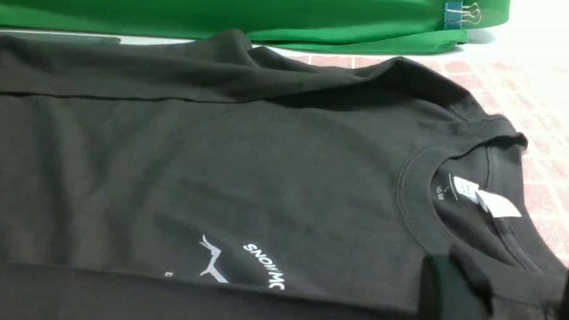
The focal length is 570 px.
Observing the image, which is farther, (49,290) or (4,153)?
(4,153)

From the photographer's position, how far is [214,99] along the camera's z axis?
54.1 cm

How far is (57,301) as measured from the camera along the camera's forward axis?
32.9 cm

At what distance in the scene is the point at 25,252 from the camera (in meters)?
0.364

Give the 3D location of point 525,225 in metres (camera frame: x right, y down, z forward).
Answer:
(0.162, 0.044, 0.384)

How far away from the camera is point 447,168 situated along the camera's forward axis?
1.454 feet

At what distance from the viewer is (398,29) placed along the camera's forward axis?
2.127 ft

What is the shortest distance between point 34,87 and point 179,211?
0.827 ft

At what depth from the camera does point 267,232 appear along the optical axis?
1.247 ft

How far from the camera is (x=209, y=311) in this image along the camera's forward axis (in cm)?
32.3

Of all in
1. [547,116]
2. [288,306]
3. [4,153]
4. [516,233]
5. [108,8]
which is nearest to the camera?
[288,306]

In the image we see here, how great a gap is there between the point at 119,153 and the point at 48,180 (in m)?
0.057

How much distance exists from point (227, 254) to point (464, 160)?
20.9 centimetres

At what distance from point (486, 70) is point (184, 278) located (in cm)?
41.7

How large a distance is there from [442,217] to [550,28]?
17.26 inches

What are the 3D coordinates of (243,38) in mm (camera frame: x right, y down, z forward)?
(-45, -132, 620)

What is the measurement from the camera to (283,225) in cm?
38.6

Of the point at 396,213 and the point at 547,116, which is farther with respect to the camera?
the point at 547,116

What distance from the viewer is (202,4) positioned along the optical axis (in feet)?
2.172

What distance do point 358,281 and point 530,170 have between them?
190mm

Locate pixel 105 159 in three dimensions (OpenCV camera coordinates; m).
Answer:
(-0.139, -0.001, 0.451)

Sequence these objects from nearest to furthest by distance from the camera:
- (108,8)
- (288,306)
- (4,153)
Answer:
(288,306), (4,153), (108,8)
